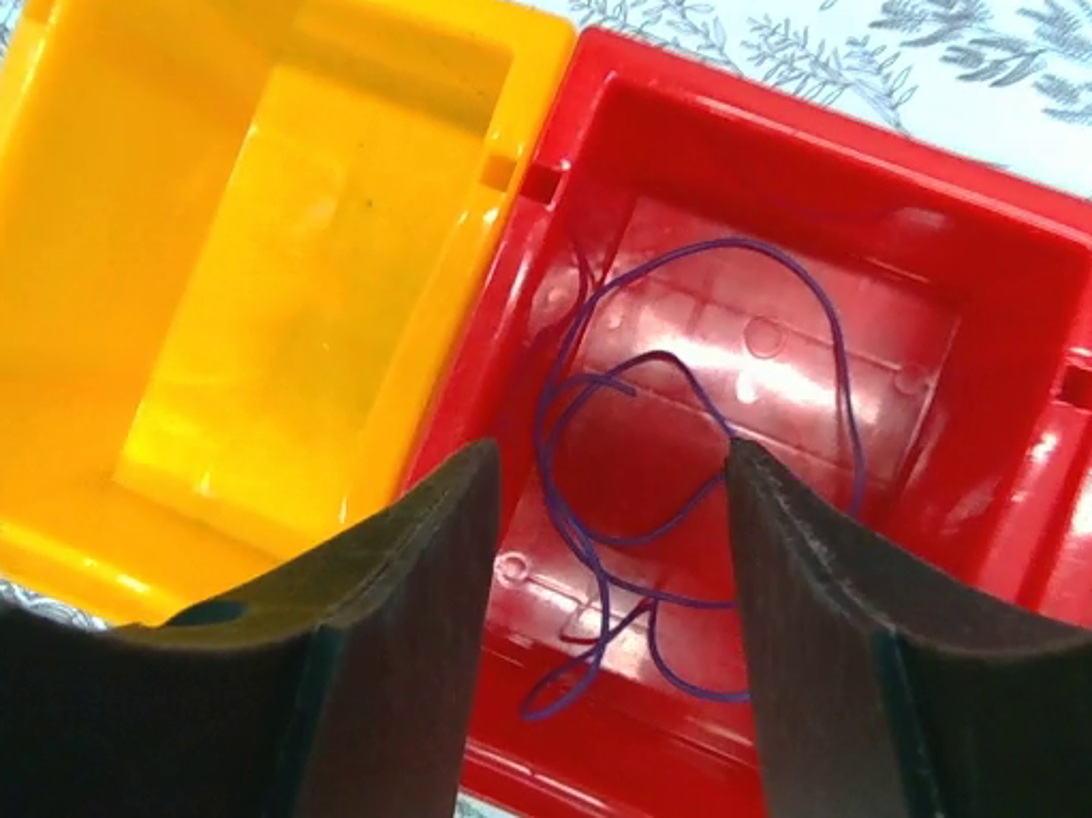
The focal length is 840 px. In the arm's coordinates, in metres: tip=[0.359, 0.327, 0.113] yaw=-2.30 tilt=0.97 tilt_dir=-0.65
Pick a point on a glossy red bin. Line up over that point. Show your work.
Glossy red bin: at (984, 285)
Spot straight below the gripper: (654, 451)
Gap right in the image ≈ 0.081 m
Gap up in the image ≈ 0.040 m
Image right, in the arm's axes = (cos(yaw), sin(yaw)) = (cos(-2.30), sin(-2.30)) = (-0.666, -0.746)
Image up, in the arm's axes = (-sin(yaw), cos(yaw)) = (0.746, -0.666)
Move = gap right × image right + gap up × image up = 0.081 × (-0.666, -0.746) + 0.040 × (0.746, -0.666) = (-0.024, -0.087) m
Goal = tip + move = (0.359, 0.327) + (-0.024, -0.087) = (0.335, 0.240) m
Length of the move = √((-0.024)² + (-0.087)²) = 0.090 m
Lined up before moving (within 0.02 m)? 0.090 ≥ 0.02, so no
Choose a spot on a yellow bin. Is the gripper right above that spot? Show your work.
Yellow bin: at (223, 216)
Spot straight below the gripper: (654, 451)
Gap right in the image ≈ -0.133 m
Gap up in the image ≈ 0.070 m
Image right, in the arm's axes = (cos(yaw), sin(yaw)) = (cos(-2.30), sin(-2.30)) = (-0.666, -0.746)
Image up, in the arm's axes = (-sin(yaw), cos(yaw)) = (0.746, -0.666)
Move = gap right × image right + gap up × image up = -0.133 × (-0.666, -0.746) + 0.070 × (0.746, -0.666) = (0.141, 0.053) m
Goal = tip + move = (0.359, 0.327) + (0.141, 0.053) = (0.500, 0.380) m
Length of the move = √(0.141² + 0.053²) = 0.151 m
Lined up (within 0.02 m)? 0.151 ≥ 0.02, so no
